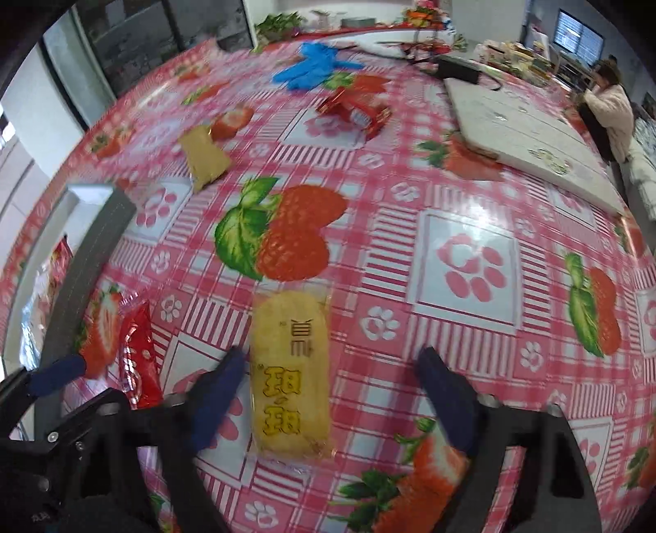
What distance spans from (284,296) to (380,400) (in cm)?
7.0

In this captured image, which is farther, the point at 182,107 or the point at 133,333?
the point at 182,107

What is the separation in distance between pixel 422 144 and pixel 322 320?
0.568 ft

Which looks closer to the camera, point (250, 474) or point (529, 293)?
point (250, 474)

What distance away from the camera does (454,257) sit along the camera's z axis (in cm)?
13.9

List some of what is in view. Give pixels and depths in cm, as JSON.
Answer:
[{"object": "yellow rice cracker", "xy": [291, 377], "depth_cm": 10.5}]

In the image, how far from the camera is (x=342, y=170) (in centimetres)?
17.5

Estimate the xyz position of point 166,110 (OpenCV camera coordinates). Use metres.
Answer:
(-0.282, -0.290, 0.290)

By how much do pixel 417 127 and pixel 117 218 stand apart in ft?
0.946

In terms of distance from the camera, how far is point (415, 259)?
0.140 metres

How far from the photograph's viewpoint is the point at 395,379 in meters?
0.115

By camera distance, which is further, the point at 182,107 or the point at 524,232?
the point at 182,107

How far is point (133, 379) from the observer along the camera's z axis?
0.104 meters

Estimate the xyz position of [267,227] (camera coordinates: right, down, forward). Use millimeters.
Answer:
(-41, -34, 157)

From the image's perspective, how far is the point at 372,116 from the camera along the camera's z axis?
0.179 meters

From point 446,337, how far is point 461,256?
5.1cm

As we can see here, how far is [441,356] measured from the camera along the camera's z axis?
0.384 ft

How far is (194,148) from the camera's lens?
0.608 feet
